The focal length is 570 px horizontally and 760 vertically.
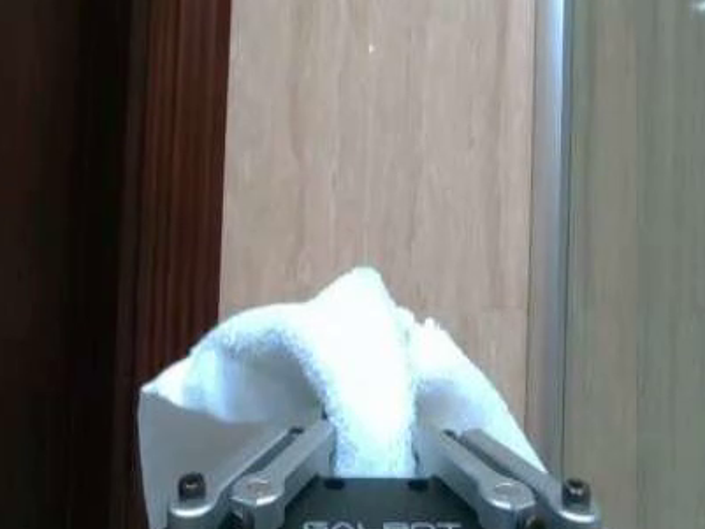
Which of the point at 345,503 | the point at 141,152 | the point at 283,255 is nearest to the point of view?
the point at 345,503

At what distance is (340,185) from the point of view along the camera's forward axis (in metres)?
0.569

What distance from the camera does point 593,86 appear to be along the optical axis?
76.4 centimetres

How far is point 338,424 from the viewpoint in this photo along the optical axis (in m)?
0.179

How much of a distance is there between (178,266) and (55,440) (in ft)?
0.539

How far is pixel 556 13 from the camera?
78.4cm

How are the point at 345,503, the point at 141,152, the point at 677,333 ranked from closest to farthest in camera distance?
the point at 345,503 → the point at 141,152 → the point at 677,333

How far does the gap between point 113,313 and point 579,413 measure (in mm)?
586

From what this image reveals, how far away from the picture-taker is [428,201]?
2.144ft

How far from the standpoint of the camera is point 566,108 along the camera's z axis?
781mm

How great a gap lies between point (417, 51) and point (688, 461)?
467 millimetres

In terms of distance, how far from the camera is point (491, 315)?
0.734 meters

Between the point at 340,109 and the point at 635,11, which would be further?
the point at 635,11

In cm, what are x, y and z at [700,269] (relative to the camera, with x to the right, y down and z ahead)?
(39.9, 0.4, 67.1)

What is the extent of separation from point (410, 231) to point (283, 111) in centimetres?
18.7

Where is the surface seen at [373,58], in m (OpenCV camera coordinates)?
(0.021, -0.162, 0.595)

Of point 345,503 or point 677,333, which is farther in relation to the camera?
point 677,333

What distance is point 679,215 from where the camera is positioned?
687mm

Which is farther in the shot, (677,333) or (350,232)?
(677,333)

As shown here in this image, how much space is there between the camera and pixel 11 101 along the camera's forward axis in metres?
0.459

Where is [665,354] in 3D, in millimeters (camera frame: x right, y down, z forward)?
(369, 79, 693)

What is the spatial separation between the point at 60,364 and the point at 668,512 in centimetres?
66.5

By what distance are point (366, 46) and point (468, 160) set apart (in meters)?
0.185
